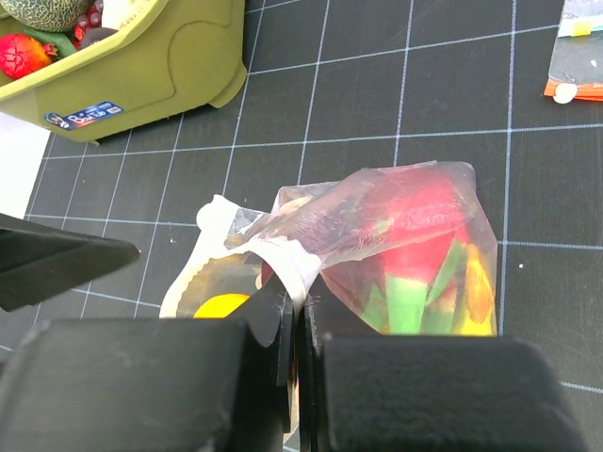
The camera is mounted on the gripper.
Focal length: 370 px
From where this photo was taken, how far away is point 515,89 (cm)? 35.0 cm
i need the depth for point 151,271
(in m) 0.487 m
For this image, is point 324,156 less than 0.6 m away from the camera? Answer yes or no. Yes
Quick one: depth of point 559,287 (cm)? 29.7 cm
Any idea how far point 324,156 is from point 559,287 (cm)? 25.6 cm
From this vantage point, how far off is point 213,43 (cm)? 42.8 cm
